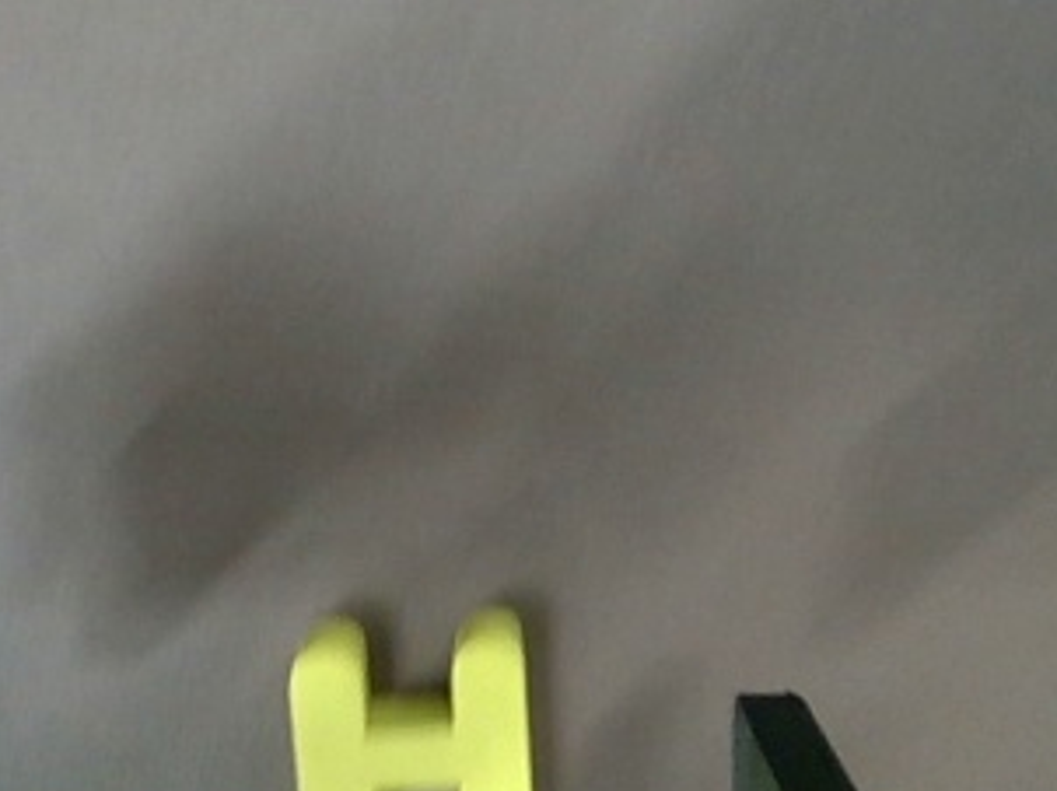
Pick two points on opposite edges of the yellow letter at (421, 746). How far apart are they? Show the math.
Physical size: about 2.9 cm
Edge pixels: (297, 755), (527, 739)
Size in pixels = sqrt((527 - 297)^2 + (755 - 739)^2) = 231 px
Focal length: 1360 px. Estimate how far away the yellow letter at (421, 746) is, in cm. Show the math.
Depth = focal length * physical size / size in pixels = 1360 * 2.9 / 231 = 17.1 cm
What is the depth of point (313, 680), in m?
0.168
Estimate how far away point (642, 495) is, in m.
0.175
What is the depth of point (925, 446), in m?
0.173
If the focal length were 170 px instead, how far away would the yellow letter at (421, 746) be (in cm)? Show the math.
Depth = focal length * physical size / size in pixels = 170 * 2.9 / 231 = 2.1 cm
